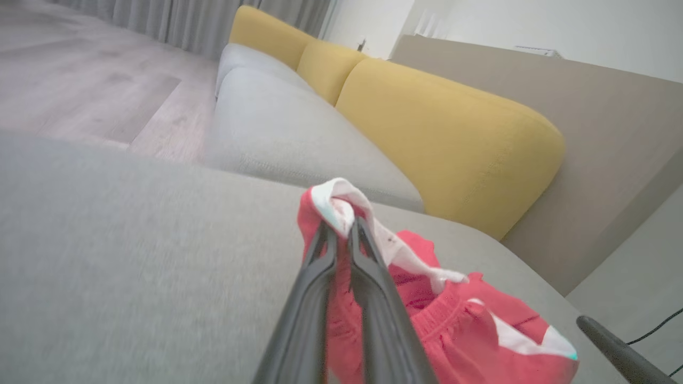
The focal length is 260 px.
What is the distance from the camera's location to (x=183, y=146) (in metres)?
1.095

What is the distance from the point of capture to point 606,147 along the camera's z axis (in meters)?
0.678

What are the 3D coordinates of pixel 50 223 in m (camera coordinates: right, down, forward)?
(-0.208, 0.014, 0.175)

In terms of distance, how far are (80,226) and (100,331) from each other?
9.3 cm

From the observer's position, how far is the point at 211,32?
287.9 cm

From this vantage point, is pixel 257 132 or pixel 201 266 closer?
pixel 201 266

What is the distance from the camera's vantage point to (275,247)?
0.817 feet

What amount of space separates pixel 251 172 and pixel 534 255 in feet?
2.804

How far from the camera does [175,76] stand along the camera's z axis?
6.145ft

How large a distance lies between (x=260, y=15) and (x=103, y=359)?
9.265 feet

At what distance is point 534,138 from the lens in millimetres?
659

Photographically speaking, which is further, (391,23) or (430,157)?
(391,23)

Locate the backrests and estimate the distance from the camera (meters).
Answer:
(442,128), 0.822 meters

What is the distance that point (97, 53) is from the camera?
1590 millimetres

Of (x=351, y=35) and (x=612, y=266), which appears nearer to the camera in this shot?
(x=612, y=266)

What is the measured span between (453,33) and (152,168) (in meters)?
1.949

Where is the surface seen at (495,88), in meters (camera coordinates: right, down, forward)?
(0.603, -0.455, 1.010)

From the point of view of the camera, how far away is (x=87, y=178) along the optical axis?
0.229m
